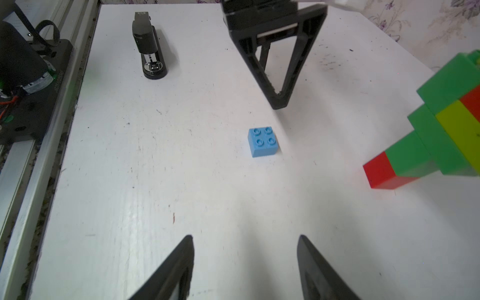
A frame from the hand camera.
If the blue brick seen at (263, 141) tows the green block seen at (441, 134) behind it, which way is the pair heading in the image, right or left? left
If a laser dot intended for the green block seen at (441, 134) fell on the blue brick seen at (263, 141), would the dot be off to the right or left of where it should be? left
